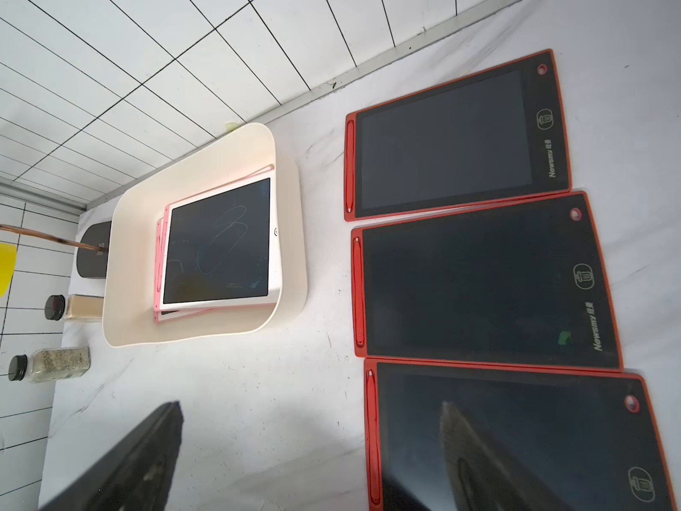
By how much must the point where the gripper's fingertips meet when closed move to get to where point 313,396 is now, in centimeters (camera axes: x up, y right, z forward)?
(-10.9, -2.5, 25.2)

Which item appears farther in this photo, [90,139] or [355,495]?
[90,139]

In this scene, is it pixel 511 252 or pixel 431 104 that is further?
pixel 431 104

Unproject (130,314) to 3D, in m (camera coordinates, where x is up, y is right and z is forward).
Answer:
(-0.096, -0.369, 0.464)

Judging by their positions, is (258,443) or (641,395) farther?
(258,443)

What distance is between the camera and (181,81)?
0.412m

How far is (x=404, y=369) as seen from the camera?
31.0 cm

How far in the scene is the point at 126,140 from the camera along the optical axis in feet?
1.687

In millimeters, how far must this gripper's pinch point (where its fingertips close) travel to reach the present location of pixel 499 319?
248

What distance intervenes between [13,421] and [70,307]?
35.1 cm

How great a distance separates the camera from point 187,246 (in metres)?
0.470

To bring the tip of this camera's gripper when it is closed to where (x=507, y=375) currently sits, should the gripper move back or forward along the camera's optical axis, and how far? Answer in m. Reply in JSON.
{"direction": "forward", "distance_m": 0.181}

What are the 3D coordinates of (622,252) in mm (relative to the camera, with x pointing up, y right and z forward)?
(2, 232, 264)

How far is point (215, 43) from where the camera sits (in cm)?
36.5

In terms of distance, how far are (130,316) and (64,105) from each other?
0.345 meters

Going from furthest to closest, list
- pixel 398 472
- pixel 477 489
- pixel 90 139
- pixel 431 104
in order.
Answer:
pixel 90 139, pixel 431 104, pixel 398 472, pixel 477 489

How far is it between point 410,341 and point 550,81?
0.917 ft

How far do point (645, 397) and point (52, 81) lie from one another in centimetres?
75.5

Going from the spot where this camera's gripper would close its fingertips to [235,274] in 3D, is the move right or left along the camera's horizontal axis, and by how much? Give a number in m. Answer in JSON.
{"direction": "left", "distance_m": 0.150}

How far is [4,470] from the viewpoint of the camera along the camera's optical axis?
52.9cm

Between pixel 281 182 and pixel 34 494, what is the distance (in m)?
0.874

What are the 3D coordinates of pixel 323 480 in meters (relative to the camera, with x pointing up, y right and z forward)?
(-0.238, -0.021, 0.323)

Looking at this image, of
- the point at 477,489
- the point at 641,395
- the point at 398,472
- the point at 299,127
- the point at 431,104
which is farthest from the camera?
the point at 299,127

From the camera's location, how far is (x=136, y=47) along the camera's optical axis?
0.355 m

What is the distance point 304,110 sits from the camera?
434 mm

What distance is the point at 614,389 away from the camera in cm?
24.7

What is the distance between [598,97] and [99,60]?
0.589m
